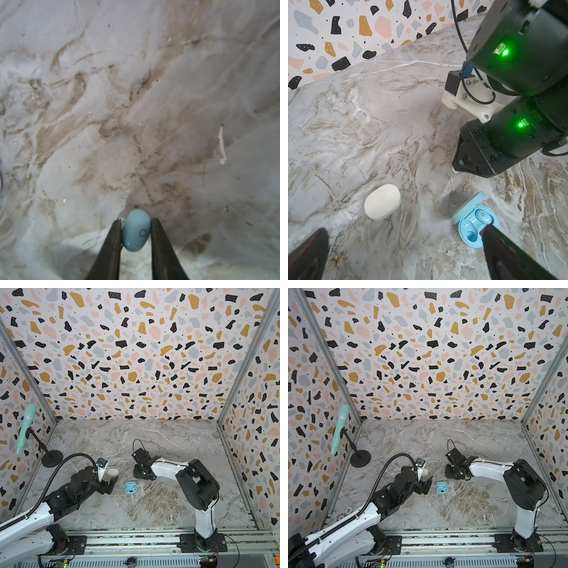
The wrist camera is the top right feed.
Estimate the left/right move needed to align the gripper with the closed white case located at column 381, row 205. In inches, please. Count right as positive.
-1.4

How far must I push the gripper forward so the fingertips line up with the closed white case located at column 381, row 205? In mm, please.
113

